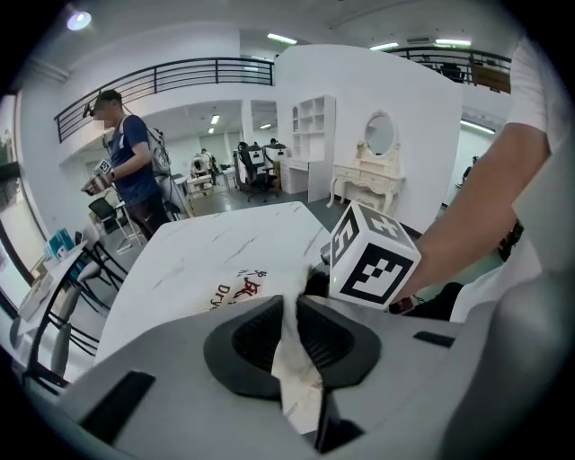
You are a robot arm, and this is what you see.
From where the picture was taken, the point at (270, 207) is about 0.62 meters away.
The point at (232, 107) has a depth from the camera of 2.98 meters.
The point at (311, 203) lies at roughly 2.51 meters from the camera.
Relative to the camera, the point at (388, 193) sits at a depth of 1.39 meters.
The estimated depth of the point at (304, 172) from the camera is 2.84 meters.
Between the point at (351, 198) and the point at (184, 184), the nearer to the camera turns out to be the point at (184, 184).
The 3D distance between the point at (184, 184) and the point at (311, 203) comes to 2.23 meters.
